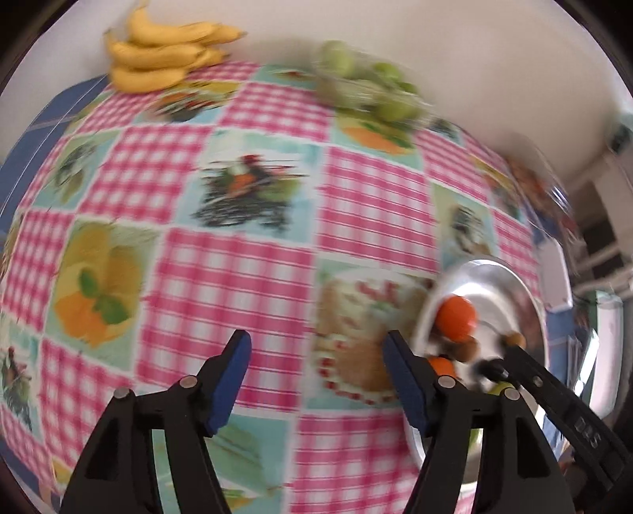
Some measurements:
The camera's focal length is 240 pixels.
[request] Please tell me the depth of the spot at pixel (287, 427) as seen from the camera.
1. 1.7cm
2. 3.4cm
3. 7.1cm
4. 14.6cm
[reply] 4.
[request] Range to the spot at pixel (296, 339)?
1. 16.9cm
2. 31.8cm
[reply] 1.
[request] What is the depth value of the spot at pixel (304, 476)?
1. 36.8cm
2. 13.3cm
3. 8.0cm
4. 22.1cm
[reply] 2.
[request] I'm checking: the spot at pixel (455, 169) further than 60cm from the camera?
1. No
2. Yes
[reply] 1.
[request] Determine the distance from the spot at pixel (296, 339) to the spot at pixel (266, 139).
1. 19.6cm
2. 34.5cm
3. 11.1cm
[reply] 1.
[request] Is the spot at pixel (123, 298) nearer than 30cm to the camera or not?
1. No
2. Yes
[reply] 2.
